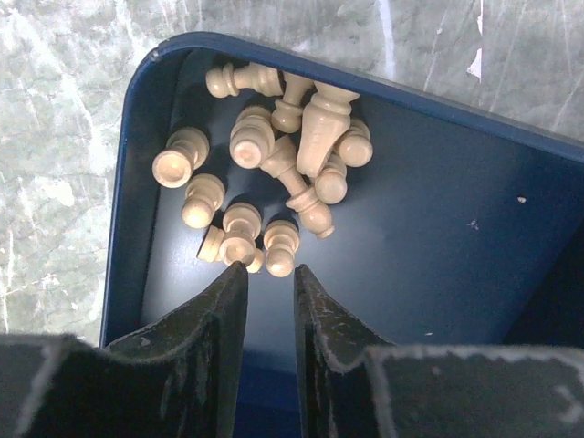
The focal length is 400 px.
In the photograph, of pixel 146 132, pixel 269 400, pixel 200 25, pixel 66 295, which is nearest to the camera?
pixel 146 132

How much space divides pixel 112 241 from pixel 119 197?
14 millimetres

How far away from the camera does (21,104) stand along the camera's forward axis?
0.156 meters

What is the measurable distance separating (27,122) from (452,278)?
0.655 ft

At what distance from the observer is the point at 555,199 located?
171mm

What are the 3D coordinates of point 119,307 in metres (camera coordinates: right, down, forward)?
(-0.063, 0.032, 0.142)

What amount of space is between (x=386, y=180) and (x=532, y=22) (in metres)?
0.078

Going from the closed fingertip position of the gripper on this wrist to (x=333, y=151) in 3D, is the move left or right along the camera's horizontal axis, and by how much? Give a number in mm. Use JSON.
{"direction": "right", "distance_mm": 23}

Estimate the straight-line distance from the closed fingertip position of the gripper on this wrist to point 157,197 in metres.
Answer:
0.059

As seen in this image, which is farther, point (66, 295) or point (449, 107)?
point (66, 295)

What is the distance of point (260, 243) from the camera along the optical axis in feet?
0.585

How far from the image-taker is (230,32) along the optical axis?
5.73 inches

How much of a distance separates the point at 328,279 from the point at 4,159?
153 mm

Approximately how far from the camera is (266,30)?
14.6 centimetres

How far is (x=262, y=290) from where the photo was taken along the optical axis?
0.193 meters

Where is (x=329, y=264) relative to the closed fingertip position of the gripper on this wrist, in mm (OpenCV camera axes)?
(26, 3, 37)

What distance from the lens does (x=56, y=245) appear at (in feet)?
0.599

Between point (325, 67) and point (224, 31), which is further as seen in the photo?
point (224, 31)

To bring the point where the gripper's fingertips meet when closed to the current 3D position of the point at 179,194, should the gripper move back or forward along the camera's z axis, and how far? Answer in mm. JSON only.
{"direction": "forward", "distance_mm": 21}

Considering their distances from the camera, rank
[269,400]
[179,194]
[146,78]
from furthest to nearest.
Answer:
[269,400]
[179,194]
[146,78]

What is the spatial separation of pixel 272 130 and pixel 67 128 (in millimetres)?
87

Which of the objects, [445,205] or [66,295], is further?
[66,295]

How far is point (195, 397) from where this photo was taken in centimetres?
6.8

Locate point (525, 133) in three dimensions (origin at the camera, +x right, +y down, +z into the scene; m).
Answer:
(0.062, -0.023, 0.105)

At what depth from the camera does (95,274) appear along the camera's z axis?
19.0cm

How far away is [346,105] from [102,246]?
0.130 meters

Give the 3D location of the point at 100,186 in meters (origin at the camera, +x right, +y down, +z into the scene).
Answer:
(-0.084, -0.014, 0.171)
